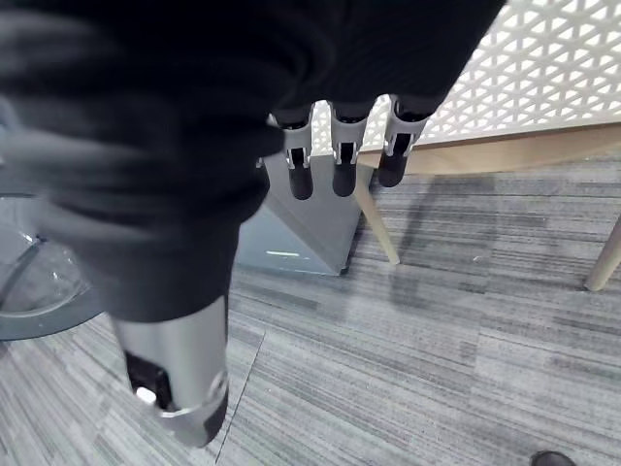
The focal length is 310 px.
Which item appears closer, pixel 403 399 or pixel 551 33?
pixel 551 33

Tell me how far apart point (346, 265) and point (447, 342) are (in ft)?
0.874

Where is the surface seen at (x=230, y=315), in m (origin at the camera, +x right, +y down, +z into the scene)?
(-0.184, 0.189, 0.857)

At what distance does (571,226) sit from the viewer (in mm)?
540

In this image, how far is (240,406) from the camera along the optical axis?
72.4 cm

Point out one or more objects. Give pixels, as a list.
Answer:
- basket wall (543,67)

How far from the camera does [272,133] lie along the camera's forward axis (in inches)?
2.45

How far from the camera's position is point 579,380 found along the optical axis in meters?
0.452

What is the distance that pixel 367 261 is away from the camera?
711mm

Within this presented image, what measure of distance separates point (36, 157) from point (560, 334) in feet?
2.148

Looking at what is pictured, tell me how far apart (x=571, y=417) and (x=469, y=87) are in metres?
0.518

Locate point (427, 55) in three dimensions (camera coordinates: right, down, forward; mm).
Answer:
(30, -44, 71)

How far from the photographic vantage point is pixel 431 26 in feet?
0.209

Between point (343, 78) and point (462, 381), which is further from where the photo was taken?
point (462, 381)

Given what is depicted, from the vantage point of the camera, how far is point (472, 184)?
666mm

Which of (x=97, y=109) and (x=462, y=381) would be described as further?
(x=462, y=381)

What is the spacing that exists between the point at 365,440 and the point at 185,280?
628 mm

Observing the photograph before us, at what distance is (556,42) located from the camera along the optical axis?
6.18 inches
